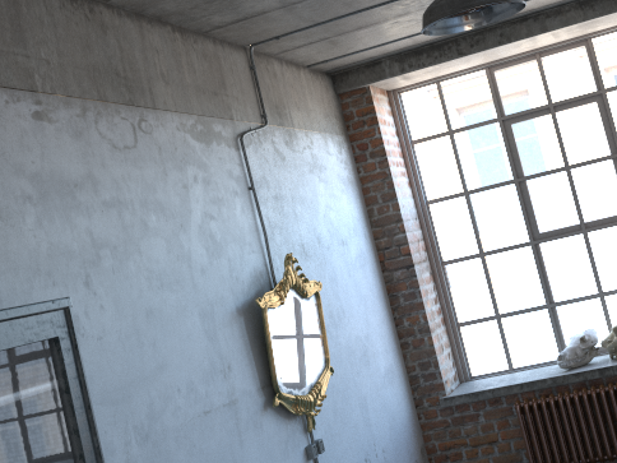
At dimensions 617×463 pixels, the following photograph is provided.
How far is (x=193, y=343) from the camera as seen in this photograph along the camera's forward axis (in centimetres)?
624

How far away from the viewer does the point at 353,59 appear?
9.87 m

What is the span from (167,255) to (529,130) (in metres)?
5.40

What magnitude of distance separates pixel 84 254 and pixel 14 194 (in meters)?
0.57

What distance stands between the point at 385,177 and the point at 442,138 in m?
0.95

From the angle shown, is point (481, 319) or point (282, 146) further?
point (481, 319)

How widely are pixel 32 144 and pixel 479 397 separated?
19.4ft

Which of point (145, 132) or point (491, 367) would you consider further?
point (491, 367)

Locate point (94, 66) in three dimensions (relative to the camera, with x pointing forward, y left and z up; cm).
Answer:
(589, 113, 87)

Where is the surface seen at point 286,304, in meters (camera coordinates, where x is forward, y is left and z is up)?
(7.49, 0.15, -0.48)

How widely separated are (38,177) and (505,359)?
262 inches

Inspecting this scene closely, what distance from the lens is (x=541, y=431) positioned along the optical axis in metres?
9.74

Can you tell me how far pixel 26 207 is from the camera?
4.95m

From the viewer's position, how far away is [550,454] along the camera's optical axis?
9763 mm

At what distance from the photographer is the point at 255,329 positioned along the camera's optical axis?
281 inches

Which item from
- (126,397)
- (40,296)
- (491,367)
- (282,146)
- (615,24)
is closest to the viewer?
(40,296)

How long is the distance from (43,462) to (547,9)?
23.7 feet

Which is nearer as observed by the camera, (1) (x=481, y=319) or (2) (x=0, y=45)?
(2) (x=0, y=45)

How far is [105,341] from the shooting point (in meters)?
5.34

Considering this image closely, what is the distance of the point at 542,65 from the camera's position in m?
10.6

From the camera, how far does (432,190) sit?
1096cm

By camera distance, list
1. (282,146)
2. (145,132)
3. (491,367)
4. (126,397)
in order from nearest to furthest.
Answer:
(126,397) < (145,132) < (282,146) < (491,367)

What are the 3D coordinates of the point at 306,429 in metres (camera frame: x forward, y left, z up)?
(7.58, 0.02, -1.30)
